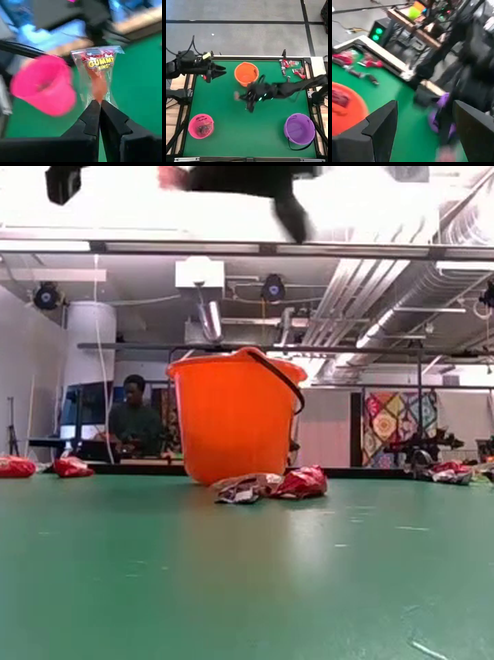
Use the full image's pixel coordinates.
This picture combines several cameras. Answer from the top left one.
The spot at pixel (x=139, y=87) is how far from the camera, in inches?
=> 15.1 inches
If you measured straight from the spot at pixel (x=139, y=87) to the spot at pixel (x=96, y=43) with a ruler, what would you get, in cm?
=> 20.8 centimetres
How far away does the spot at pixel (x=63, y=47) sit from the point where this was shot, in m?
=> 0.656 metres
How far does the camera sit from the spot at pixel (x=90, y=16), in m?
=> 0.416 metres
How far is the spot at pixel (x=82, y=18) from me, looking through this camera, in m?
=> 0.435 metres
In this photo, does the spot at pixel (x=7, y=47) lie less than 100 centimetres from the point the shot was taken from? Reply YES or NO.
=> YES
